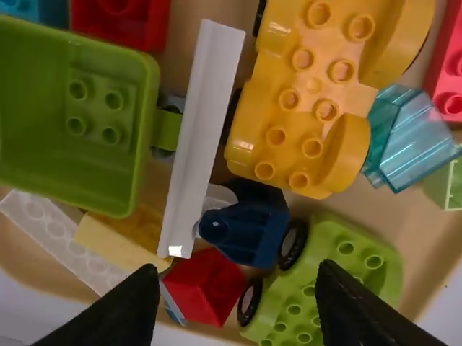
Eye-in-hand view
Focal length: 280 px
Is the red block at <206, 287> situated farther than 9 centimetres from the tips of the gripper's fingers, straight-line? no
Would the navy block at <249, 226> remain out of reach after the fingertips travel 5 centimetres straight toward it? no
